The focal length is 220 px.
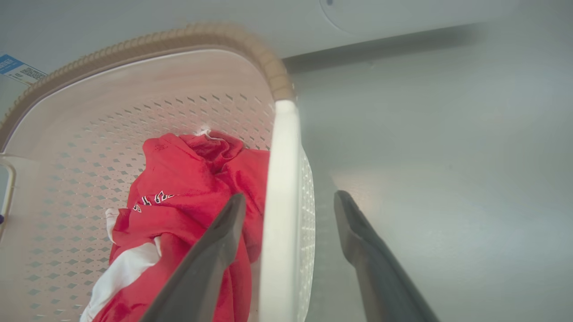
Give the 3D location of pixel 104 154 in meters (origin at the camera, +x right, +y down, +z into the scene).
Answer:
(-0.185, -0.025, 0.221)

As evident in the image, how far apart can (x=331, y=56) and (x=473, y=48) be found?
150mm

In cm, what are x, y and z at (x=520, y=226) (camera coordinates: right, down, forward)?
(18.7, 3.8, 16.6)

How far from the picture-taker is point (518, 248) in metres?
0.165

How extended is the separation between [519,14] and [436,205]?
0.196 m

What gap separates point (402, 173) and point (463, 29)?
0.525ft

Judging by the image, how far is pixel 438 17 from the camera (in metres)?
0.224

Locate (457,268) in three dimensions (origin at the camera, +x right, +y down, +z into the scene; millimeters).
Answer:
(144, 75, 180)

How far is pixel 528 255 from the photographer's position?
0.531 feet

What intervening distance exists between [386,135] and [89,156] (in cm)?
30.4

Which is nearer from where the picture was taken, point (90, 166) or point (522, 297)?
point (522, 297)

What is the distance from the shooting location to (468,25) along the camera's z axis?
21.2 centimetres

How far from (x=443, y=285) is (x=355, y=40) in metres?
0.275

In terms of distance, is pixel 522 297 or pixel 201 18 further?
pixel 201 18

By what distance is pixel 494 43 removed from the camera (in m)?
0.199

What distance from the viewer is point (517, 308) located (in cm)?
16.0

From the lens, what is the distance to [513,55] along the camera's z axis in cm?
18.9

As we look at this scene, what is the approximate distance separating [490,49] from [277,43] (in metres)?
0.218

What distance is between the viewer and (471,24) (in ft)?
0.691

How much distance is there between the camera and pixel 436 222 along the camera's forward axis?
19.4 centimetres
